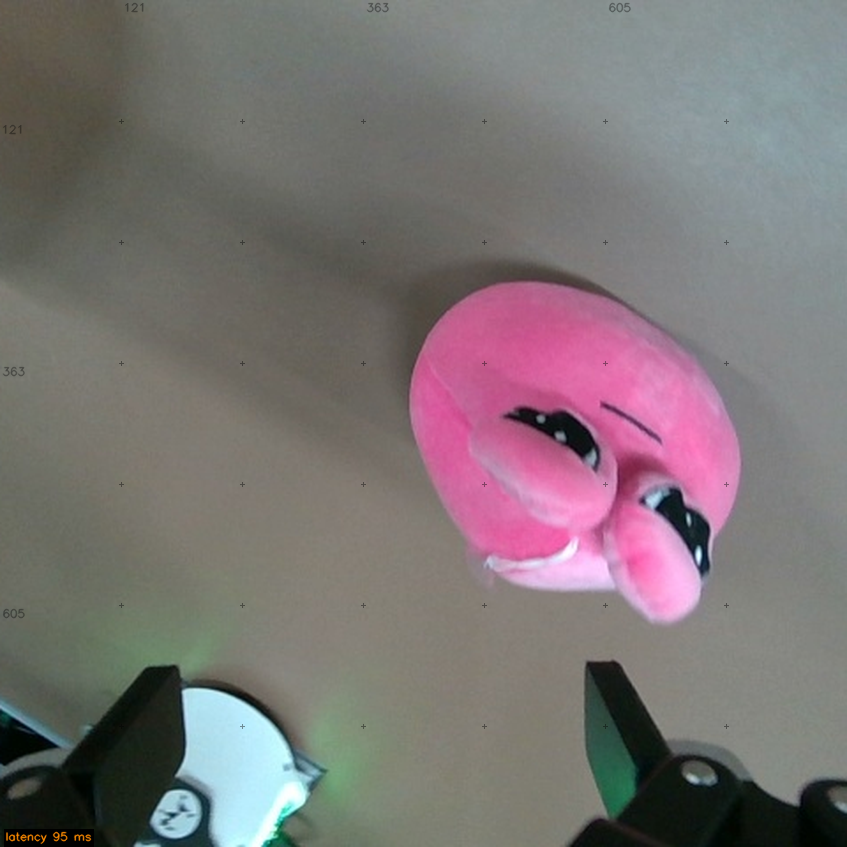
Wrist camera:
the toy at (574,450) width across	177mm
